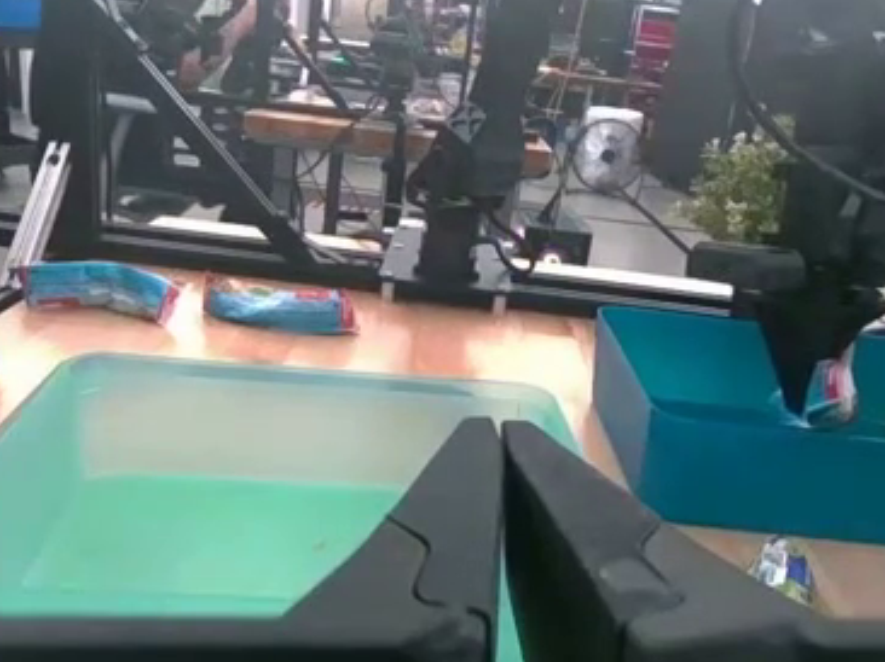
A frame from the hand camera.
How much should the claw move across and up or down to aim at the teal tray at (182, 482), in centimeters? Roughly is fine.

15 centimetres left, 17 centimetres down.

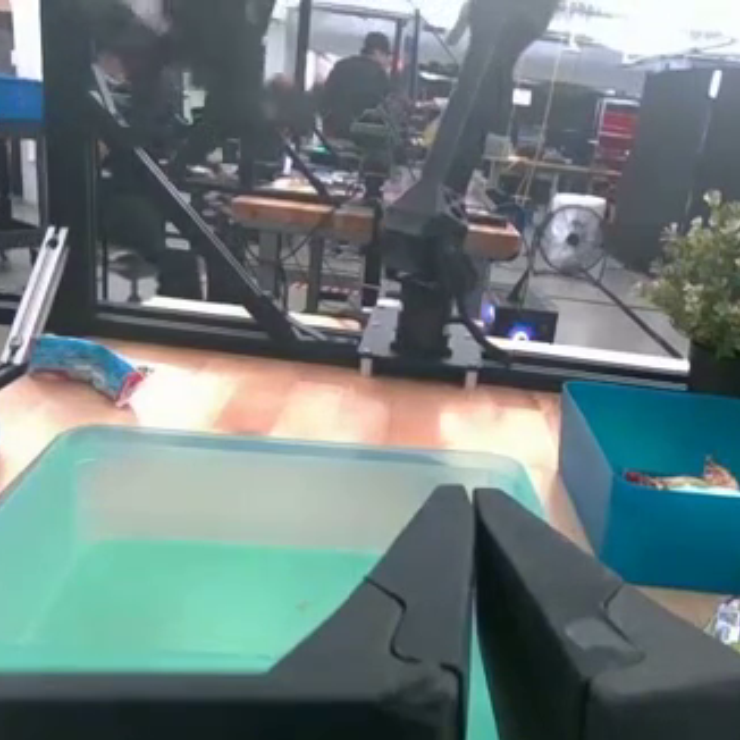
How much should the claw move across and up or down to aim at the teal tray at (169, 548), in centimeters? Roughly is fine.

15 centimetres left, 17 centimetres down.

